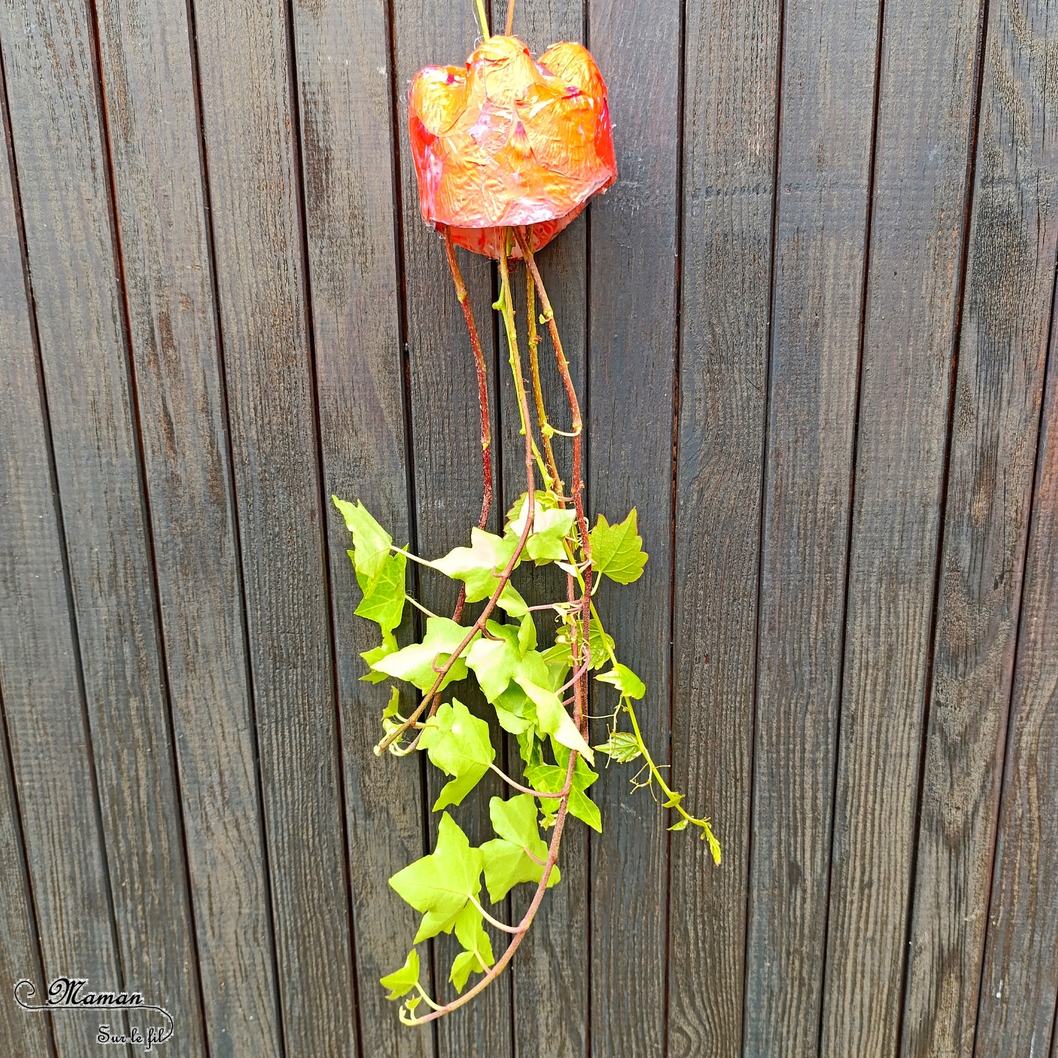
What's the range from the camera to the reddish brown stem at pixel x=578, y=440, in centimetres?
The camera is 46.4 cm from the reddish brown stem at pixel x=578, y=440.
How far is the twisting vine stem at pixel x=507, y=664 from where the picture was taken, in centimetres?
The camera is 47.0 cm from the twisting vine stem at pixel x=507, y=664.
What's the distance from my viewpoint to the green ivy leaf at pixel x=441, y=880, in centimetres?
The camera is 48.0 cm from the green ivy leaf at pixel x=441, y=880.
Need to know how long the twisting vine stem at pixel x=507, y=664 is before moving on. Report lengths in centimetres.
Maybe 36.1 cm.
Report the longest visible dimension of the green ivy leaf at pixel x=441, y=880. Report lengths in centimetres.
Estimated 5.6 cm.
